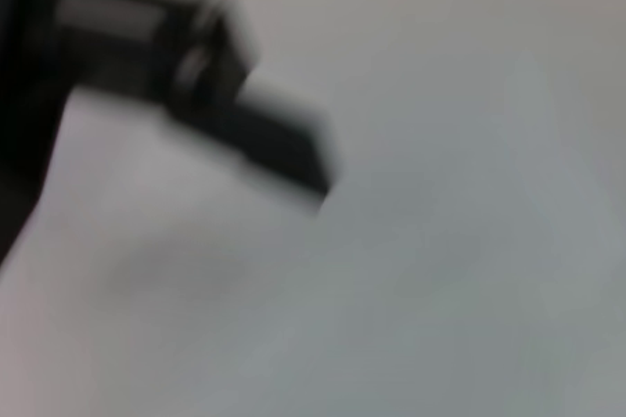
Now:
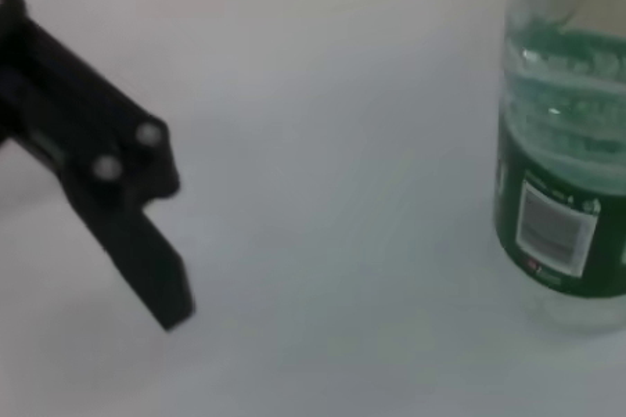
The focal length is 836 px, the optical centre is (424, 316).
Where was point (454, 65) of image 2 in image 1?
[560, 88]
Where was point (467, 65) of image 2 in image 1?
[574, 85]
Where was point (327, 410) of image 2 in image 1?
out of view
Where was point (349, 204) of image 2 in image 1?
[487, 282]
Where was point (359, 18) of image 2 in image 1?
[438, 53]
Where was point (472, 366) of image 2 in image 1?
out of view
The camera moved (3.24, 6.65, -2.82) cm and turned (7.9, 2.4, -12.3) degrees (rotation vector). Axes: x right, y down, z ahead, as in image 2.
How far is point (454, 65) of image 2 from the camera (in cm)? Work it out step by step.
Same point in image 1: (560, 88)
Lens distortion: small
Corrected for the turn = (560, 88) rotated by (-7.9, -2.4, 12.3) degrees = (553, 237)
Parallax in y = 237 - 65 = 172 px
Pixels from centre = 237 - 316 = -79 px
Depth = (focal length · move down - pixels from centre · move ahead) / parallax = (836 · 6.65 - (-79) · (-2.82)) / 172 = (5559.4 - 222.78) / 172 = 5336.62 / 172 = 31.0 cm
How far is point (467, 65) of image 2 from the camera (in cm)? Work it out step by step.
Same point in image 1: (574, 85)
Lens distortion: small
Corrected for the turn = (574, 85) rotated by (-7.9, -2.4, 12.3) degrees = (567, 238)
Parallax in y = 238 - 65 = 173 px
Pixels from centre = 238 - 316 = -78 px
Depth = (focal length · move down - pixels from centre · move ahead) / parallax = (836 · 6.65 - (-78) · (-2.82)) / 173 = (5559.4 - 219.96) / 173 = 5339.44 / 173 = 30.9 cm
